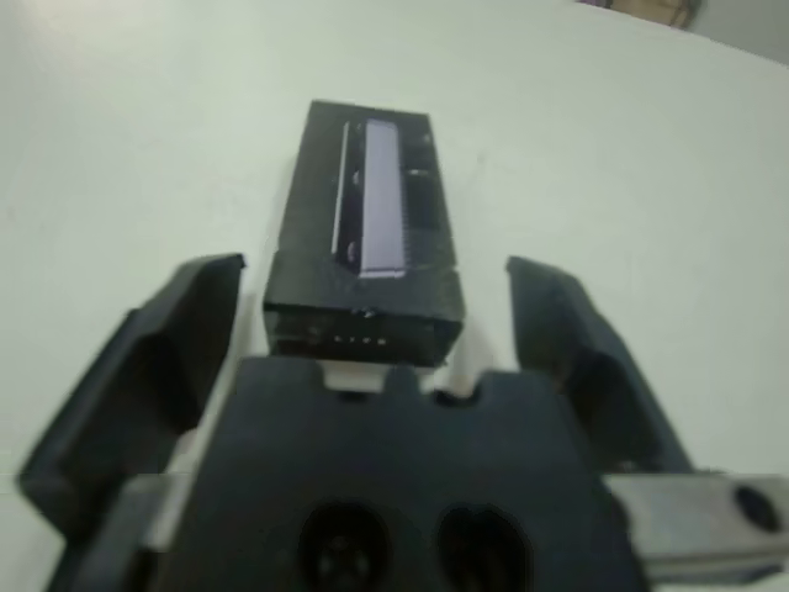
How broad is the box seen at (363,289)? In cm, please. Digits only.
5.2
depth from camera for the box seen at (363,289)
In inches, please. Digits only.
3.9
